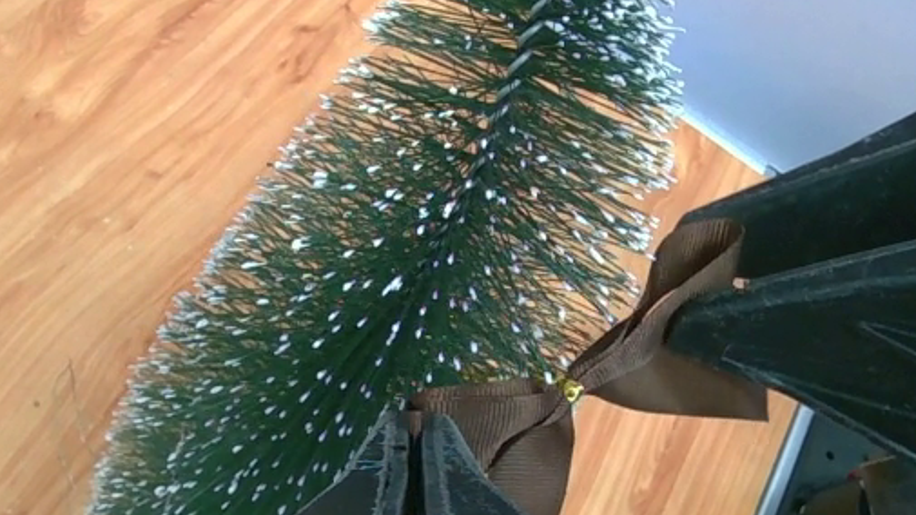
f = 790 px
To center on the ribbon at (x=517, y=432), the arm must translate right.
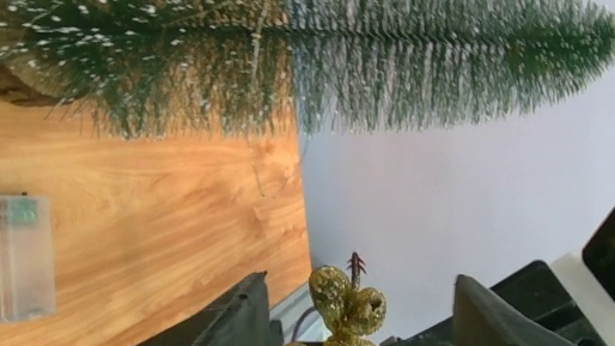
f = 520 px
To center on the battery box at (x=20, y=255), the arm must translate left.
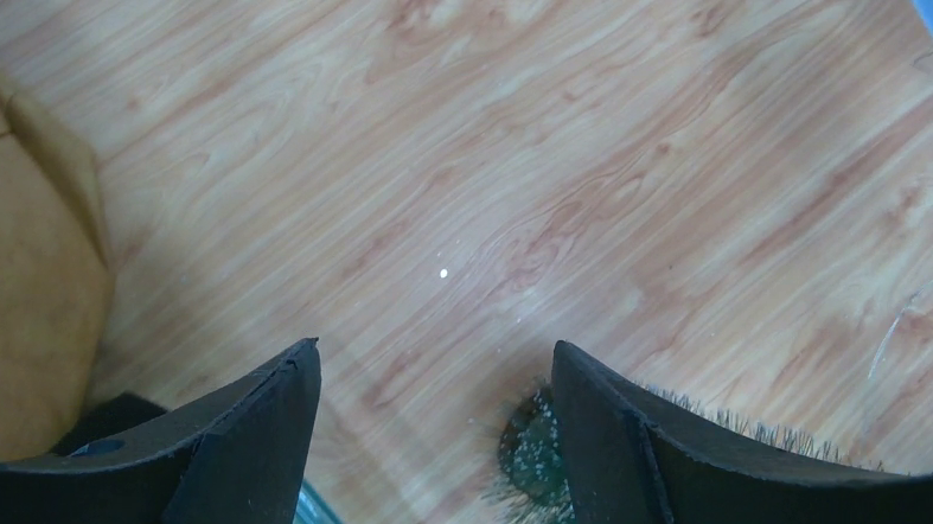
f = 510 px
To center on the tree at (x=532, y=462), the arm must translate right.
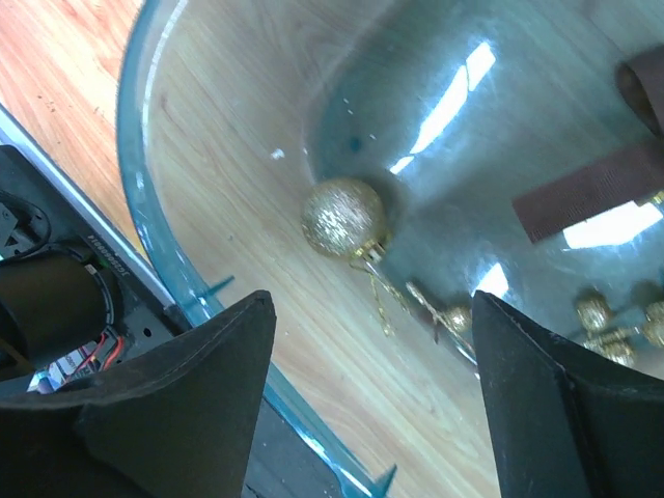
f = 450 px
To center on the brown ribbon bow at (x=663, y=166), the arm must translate right.
